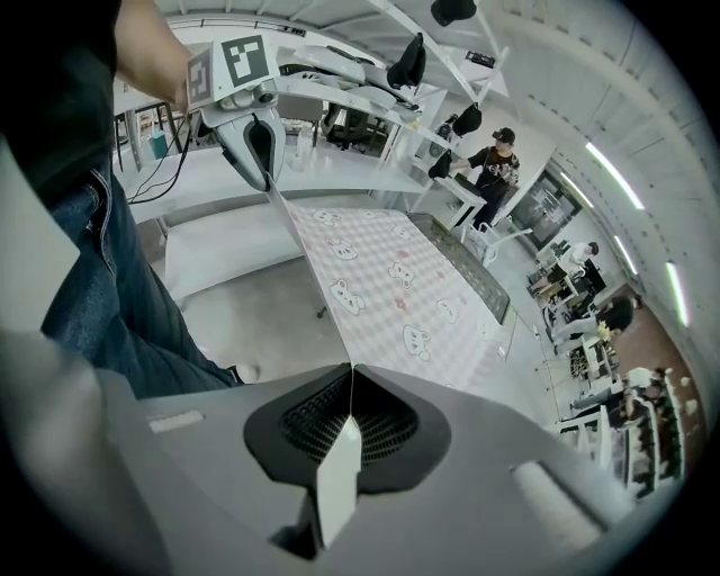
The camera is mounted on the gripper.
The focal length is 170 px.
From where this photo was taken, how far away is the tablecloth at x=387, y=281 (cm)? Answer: ~45.1 cm
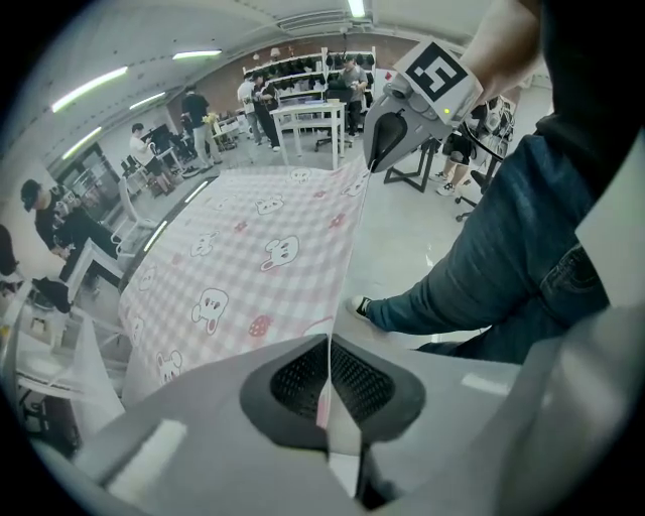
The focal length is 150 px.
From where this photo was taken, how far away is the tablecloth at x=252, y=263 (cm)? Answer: ~29.9 cm
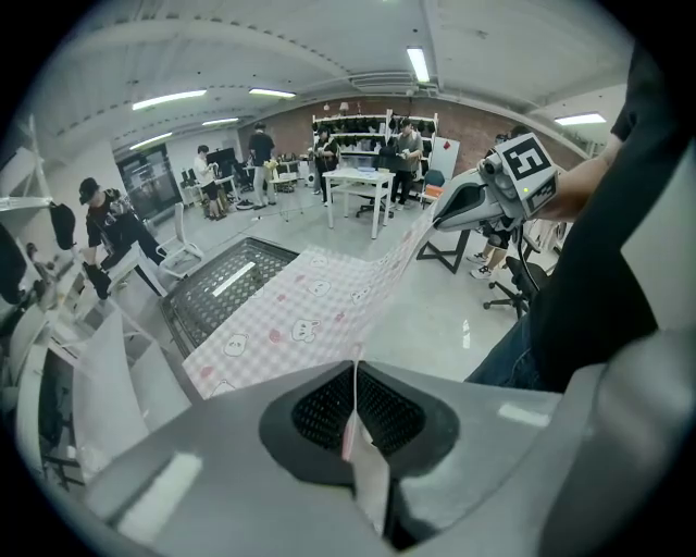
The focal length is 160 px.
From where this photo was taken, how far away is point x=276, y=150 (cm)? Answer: ~411.2 cm
